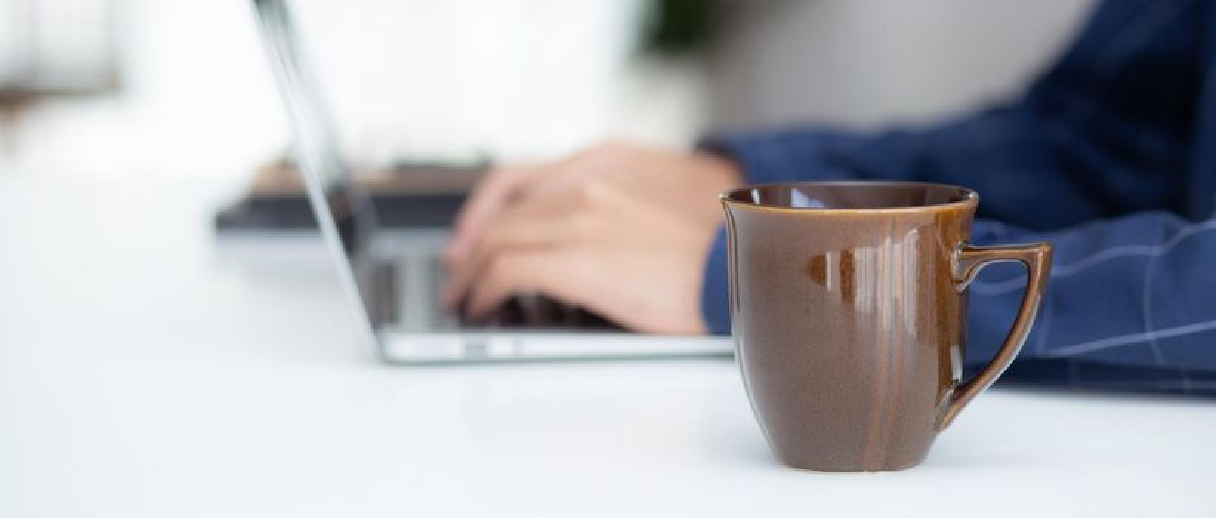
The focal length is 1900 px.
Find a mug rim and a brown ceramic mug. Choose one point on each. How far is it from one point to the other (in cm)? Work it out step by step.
Mug rim: pixel (851, 210), depth ≈ 63.2 cm
Brown ceramic mug: pixel (861, 315), depth ≈ 64.1 cm
Offset across the image ≈ 3.5 cm
Depth offset = 64.1 - 63.2 = 0.9 cm
Distance = √(offset across the image² + depth offset²) = √(3.5² + 0.9²) = 3.6 cm
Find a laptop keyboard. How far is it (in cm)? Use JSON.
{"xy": [500, 318], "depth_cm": 88.8}
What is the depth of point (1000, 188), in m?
1.004
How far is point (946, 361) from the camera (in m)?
0.654
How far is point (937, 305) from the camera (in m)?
0.647
